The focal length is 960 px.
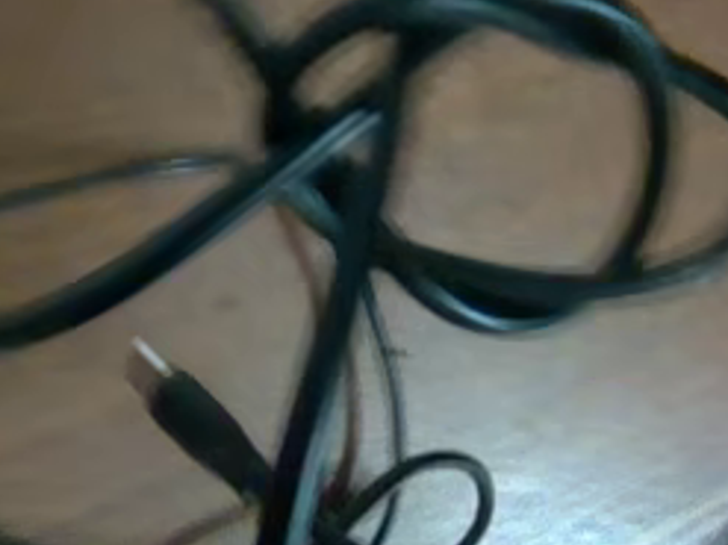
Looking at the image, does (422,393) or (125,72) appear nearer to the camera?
(125,72)

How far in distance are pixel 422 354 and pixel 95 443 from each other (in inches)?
3.70

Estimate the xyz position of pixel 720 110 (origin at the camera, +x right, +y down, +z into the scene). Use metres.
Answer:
(0.113, -0.051, 0.322)

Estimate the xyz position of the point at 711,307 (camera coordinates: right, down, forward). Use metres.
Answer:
(0.113, 0.012, 0.325)

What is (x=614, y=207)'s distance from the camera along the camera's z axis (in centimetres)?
30.5

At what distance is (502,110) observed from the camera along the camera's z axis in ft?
0.935

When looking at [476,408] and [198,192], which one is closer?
[198,192]

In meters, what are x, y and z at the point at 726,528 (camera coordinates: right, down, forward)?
(0.119, 0.085, 0.324)

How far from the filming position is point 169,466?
22.7 cm

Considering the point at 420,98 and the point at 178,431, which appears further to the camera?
the point at 420,98

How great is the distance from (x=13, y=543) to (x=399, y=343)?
113 millimetres

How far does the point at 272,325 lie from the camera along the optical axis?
0.243 metres

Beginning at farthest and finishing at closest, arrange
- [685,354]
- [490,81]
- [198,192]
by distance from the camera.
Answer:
[685,354] > [490,81] > [198,192]

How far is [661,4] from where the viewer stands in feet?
1.052

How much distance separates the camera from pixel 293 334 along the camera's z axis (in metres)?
0.246

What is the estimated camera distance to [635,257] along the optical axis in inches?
11.83

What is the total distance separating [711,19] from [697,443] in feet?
0.455

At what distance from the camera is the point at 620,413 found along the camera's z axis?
302 millimetres

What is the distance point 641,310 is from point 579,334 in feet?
0.086

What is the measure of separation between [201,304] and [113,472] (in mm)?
46

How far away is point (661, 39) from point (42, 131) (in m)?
0.201

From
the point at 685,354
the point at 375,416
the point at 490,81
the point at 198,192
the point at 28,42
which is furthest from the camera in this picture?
the point at 685,354

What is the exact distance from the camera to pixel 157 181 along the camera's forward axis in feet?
0.754
